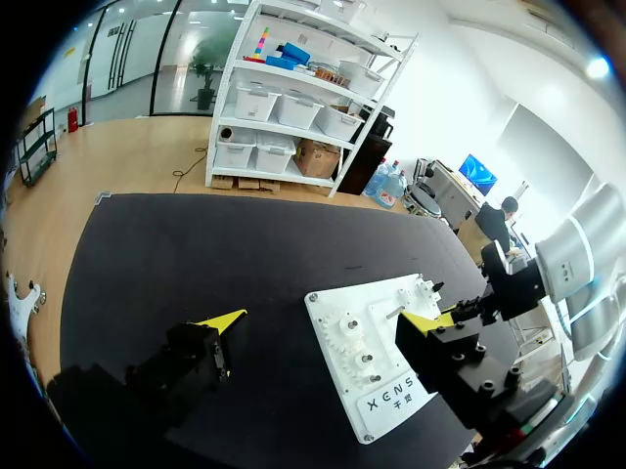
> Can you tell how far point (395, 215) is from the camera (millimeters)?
The range from the camera to point (395, 215) is 623 millimeters.
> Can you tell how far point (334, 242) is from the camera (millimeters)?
The range from the camera to point (334, 242) is 416 millimeters.
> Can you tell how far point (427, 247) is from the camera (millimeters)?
The range from the camera to point (427, 247) is 579 millimeters.
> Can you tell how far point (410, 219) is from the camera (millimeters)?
The range from the camera to point (410, 219) is 658 millimeters.
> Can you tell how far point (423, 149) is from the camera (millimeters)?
The range from the camera to point (423, 149) is 2421 millimeters.
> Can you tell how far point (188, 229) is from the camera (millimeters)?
The range from the camera to point (188, 229) is 288 millimeters.
